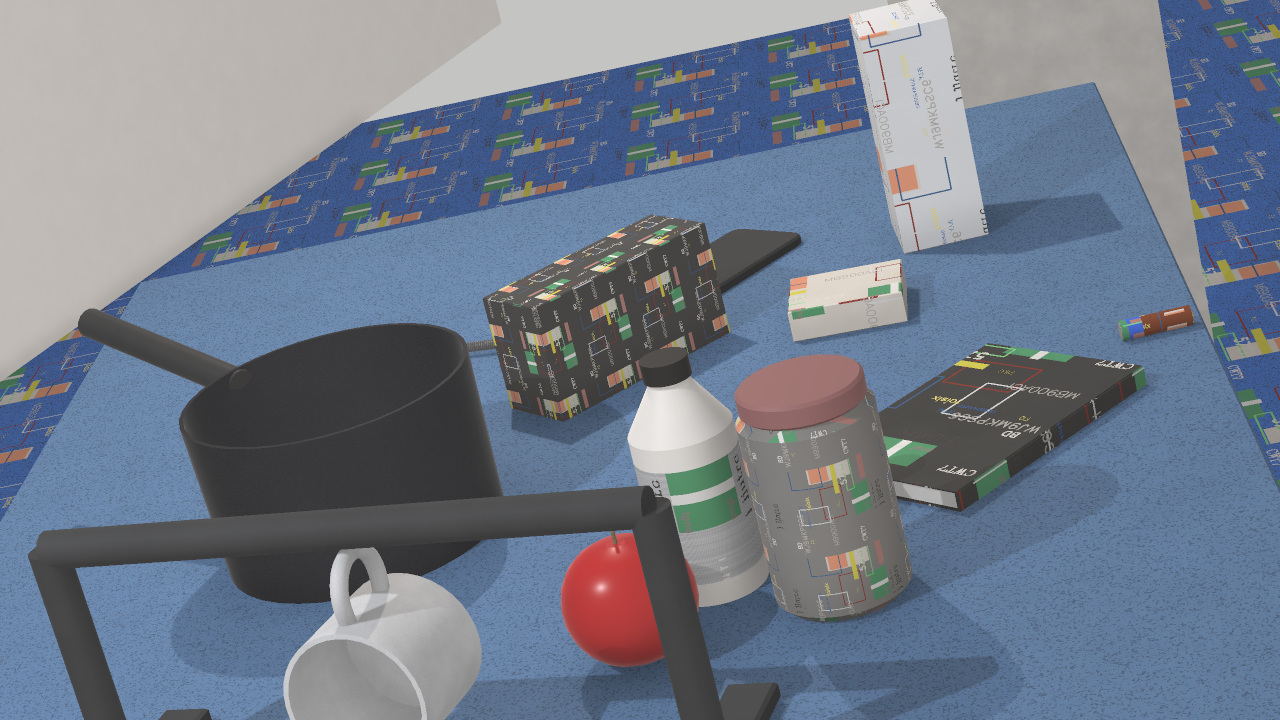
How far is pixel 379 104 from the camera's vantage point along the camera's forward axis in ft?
21.689

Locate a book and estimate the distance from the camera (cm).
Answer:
(994, 419), 177.4 cm

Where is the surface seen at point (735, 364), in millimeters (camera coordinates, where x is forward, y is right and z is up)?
(2007, 70, -3)

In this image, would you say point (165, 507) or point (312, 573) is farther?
point (165, 507)

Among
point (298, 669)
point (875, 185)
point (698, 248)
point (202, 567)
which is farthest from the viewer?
point (875, 185)

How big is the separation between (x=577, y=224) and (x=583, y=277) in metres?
0.424

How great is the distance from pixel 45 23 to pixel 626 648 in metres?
4.200

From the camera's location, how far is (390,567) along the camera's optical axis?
177.6 centimetres

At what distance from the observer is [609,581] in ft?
5.120

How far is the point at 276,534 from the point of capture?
1.468 meters

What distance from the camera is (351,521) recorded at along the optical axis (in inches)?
57.18

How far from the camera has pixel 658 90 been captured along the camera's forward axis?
244.14 inches

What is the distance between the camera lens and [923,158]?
211.5 cm

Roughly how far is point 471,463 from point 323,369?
176 mm

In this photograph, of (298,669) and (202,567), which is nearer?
(298,669)

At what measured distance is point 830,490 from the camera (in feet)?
5.104

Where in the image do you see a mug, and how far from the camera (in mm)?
(395,629), 1464 mm

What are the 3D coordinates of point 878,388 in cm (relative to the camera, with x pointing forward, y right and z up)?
(190.3, 16.7, -2.0)

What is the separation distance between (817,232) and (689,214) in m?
0.160
